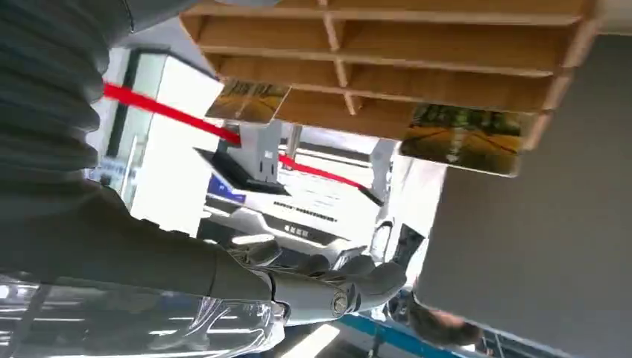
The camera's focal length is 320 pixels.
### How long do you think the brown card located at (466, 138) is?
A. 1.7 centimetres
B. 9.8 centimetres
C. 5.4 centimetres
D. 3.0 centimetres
C

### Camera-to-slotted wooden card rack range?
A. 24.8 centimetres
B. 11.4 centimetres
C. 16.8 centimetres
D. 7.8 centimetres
C

